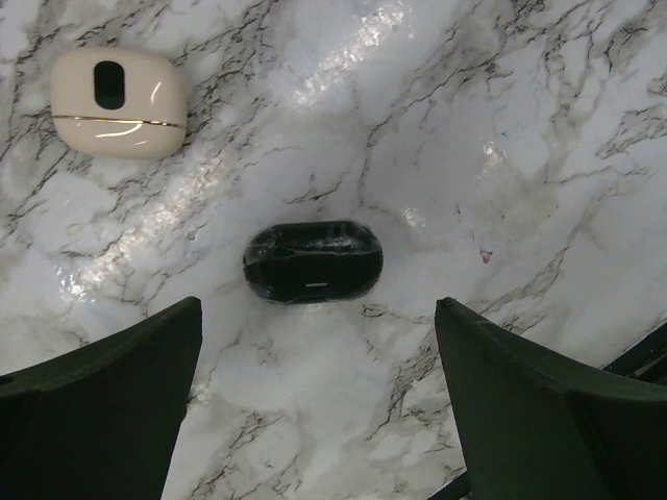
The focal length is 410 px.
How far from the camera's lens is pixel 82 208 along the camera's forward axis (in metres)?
0.194

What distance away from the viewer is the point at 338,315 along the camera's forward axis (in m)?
0.221

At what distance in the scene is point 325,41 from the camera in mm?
191

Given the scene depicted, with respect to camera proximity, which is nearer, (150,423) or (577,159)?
(150,423)

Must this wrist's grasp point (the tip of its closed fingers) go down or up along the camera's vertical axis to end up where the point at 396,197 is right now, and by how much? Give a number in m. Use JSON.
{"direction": "up", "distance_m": 0.048}

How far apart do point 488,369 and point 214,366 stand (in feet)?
0.531

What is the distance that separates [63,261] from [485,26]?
0.776 feet

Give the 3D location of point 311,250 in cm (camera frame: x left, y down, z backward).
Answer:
(1.2, -0.2, -18.6)

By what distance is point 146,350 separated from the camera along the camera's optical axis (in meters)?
0.104

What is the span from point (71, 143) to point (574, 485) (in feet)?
0.665

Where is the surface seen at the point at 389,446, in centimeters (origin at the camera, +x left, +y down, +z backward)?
(-3.2, 11.4, -24.2)

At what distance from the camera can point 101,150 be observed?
0.567 ft

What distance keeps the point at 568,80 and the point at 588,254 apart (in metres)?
0.095

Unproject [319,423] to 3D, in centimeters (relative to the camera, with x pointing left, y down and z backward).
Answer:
(1.0, 9.7, -23.4)

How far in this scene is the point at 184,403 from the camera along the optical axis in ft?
0.433

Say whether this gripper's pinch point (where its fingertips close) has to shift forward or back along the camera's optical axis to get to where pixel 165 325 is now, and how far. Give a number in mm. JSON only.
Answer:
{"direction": "back", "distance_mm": 33}

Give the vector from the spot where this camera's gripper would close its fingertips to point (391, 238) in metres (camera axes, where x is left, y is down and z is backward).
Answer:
(-0.035, -0.028, -0.066)

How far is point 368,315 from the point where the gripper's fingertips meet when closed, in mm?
79

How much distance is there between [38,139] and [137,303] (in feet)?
0.290

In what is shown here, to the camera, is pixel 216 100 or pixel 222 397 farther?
pixel 222 397

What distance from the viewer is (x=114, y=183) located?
193mm

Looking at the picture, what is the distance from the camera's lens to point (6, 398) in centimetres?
6.1

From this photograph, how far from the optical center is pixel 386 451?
0.797ft

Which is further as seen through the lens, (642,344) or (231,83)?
(642,344)

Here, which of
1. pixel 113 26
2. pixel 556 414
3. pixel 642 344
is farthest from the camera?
pixel 642 344

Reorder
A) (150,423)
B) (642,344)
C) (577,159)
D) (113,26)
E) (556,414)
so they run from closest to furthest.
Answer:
(556,414) → (150,423) → (113,26) → (577,159) → (642,344)
